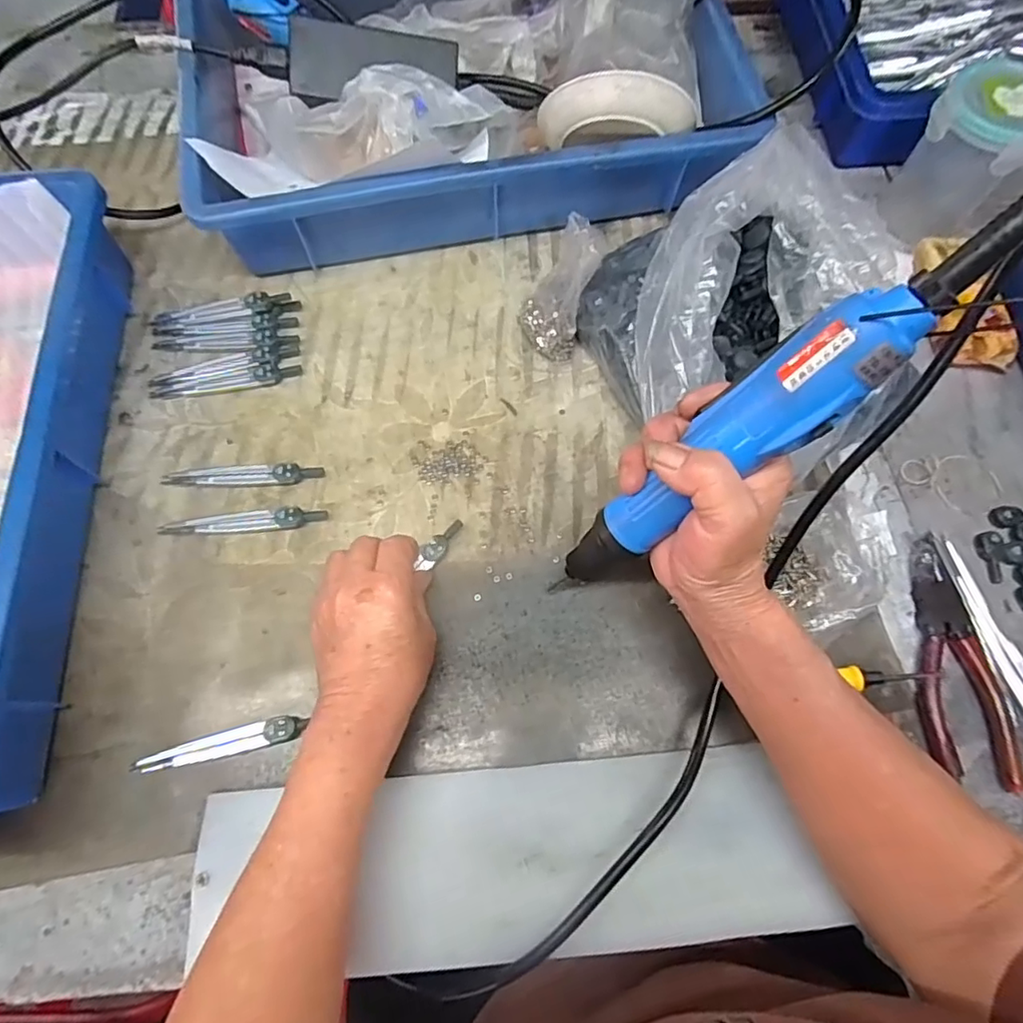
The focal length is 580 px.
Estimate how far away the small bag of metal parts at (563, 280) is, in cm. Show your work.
Edge pixels: (583, 217), (538, 354)
Physical span: about 10.7 cm
Span in the image = sqrt((583 - 538)^2 + (354 - 217)^2) = 144 px
Distance from the camera = focal length * physical span / span in the image = 580 * 10.7 / 144 = 43.1 cm
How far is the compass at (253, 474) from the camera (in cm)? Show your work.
Edge pixels: (161, 479), (325, 472)
Physical span: about 11.8 cm
Span in the image = sqrt((325 - 161)^2 + (479 - 472)^2) = 164 px
Distance from the camera = focal length * physical span / span in the image = 580 * 11.8 / 164 = 41.7 cm
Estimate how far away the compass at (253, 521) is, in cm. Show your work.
Edge pixels: (159, 534), (328, 513)
Physical span: about 11.8 cm
Span in the image = sqrt((328 - 159)^2 + (534 - 513)^2) = 170 px
Distance from the camera = focal length * physical span / span in the image = 580 * 11.8 / 170 = 40.3 cm
